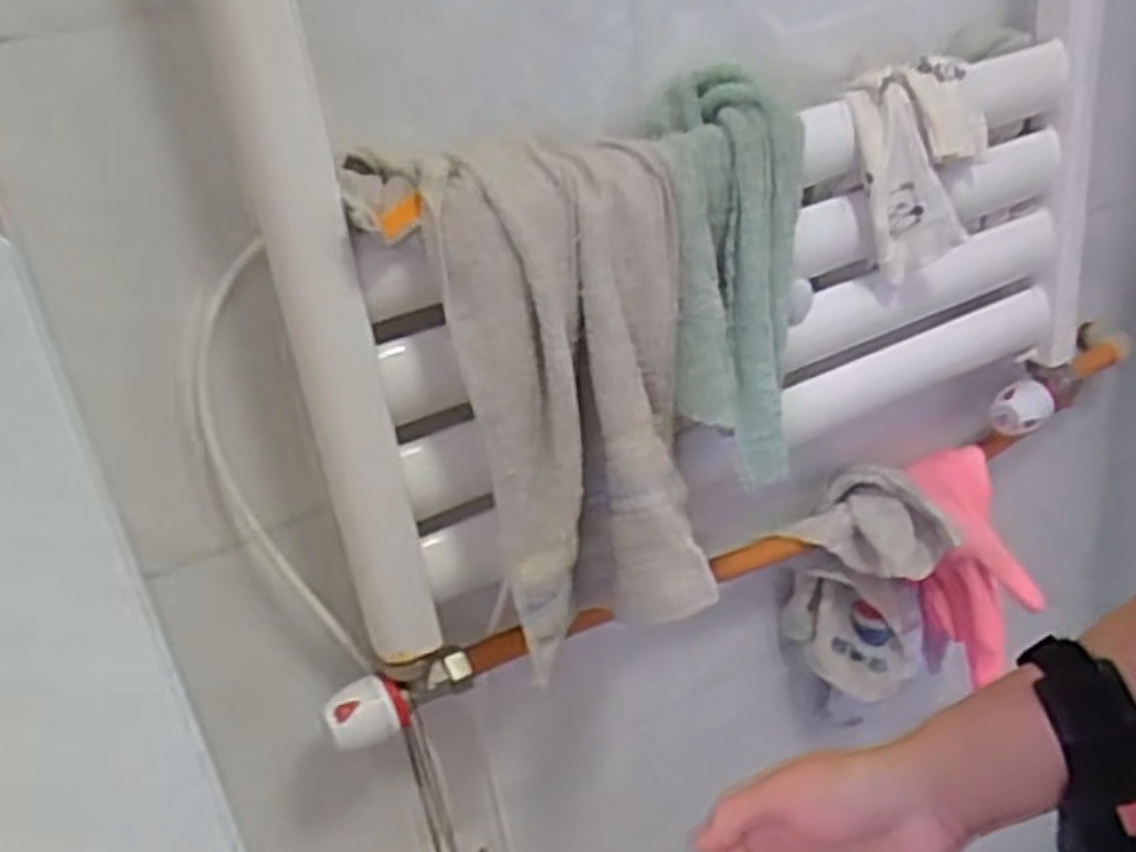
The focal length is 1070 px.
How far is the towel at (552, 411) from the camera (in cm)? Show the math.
Edge pixels: (531, 142), (642, 622)
True span: about 29.3 cm
Span in the image = sqrt((642 - 531)^2 + (622 - 142)^2) = 493 px
Depth = focal length * true span / span in the image = 1070 * 29.3 / 493 = 63.6 cm
